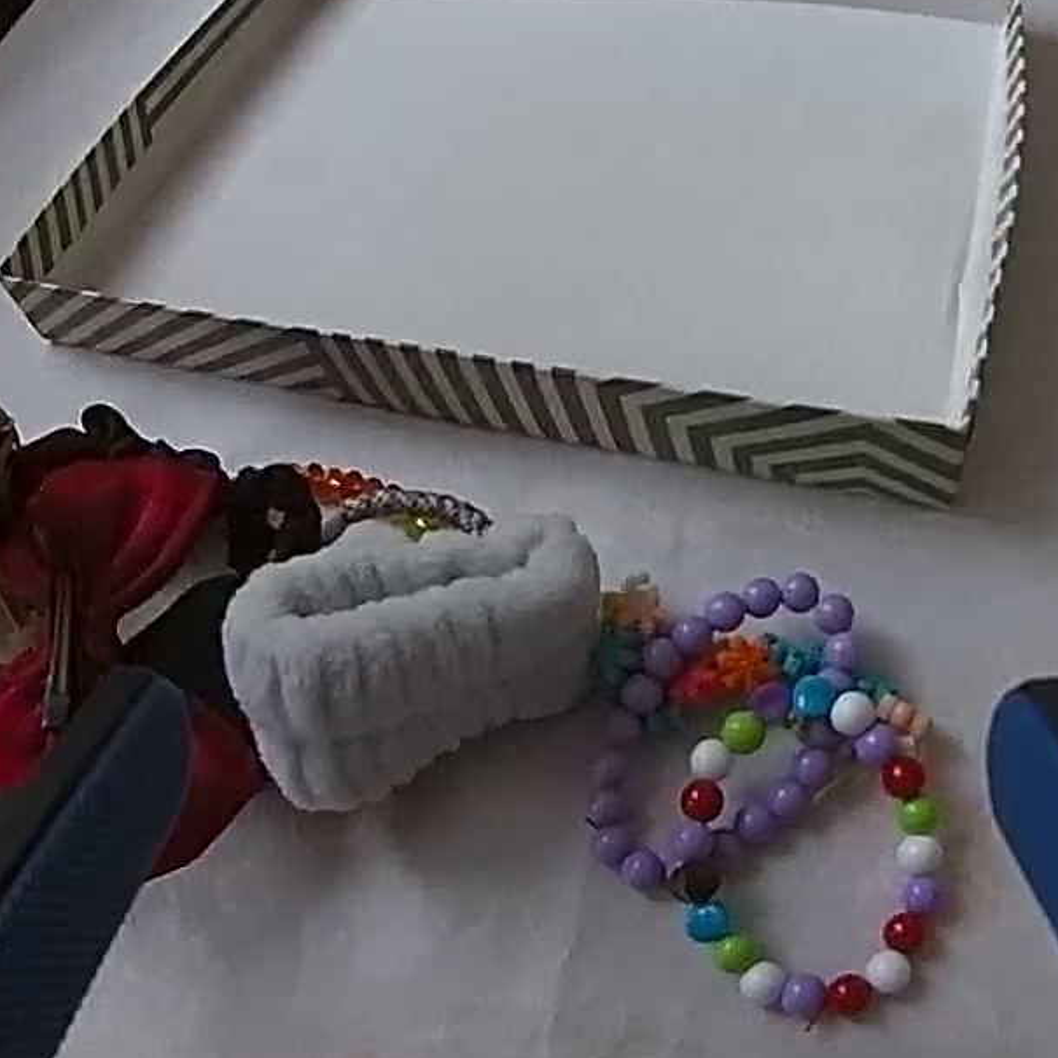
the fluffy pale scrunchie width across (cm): 5.3
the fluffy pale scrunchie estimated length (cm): 8.1
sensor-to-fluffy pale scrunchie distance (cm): 20.3
